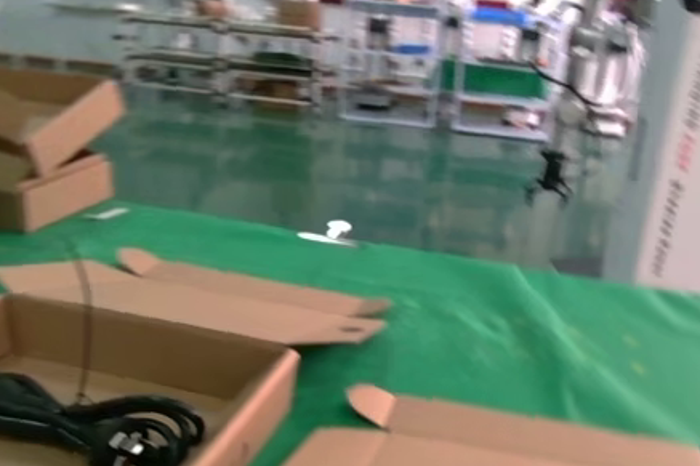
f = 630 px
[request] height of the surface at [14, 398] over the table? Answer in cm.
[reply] 2.5
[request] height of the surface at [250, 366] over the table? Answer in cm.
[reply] 3.0
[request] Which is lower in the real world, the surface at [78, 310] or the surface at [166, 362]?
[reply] surface at [166, 362]
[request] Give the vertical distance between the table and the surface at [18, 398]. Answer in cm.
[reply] 2.5
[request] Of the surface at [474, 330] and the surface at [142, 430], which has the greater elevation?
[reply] surface at [142, 430]
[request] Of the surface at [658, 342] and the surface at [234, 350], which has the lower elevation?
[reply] surface at [658, 342]
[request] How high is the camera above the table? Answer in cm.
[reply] 28.6
